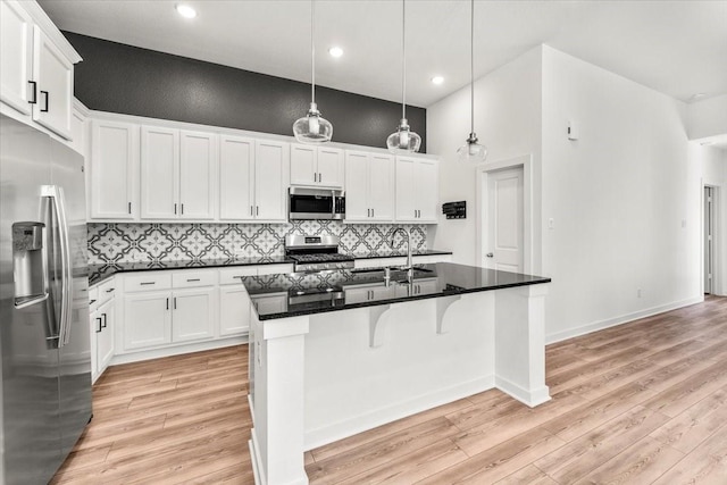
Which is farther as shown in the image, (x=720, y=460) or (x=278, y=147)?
(x=278, y=147)

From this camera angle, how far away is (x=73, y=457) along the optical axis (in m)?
1.94

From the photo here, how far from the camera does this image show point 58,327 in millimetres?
1750

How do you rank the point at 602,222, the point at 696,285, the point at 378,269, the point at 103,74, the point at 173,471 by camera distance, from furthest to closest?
the point at 696,285, the point at 602,222, the point at 103,74, the point at 378,269, the point at 173,471

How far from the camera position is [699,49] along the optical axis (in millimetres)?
3805

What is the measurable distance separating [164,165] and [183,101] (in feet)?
2.85

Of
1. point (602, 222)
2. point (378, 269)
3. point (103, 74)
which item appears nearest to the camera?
point (378, 269)

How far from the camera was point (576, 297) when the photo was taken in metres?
4.01

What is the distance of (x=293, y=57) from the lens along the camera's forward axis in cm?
393

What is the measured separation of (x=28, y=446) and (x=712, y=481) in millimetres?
3322

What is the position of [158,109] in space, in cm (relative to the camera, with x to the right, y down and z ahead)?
(-232, -150, 379)

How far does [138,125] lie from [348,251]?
291 cm

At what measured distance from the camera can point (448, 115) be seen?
5.11 metres

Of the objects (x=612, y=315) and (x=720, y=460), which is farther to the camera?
(x=612, y=315)

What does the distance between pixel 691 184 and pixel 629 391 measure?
481 centimetres

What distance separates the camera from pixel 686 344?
371 centimetres

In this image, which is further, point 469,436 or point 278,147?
point 278,147

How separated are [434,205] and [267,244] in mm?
2663

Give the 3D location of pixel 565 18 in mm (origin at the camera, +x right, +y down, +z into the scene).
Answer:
(1956, -2171, 3250)

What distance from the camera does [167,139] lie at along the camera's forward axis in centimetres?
362

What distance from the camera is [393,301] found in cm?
177

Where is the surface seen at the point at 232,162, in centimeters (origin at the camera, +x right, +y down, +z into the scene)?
(-154, -93, 392)

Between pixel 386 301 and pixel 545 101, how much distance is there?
10.9ft
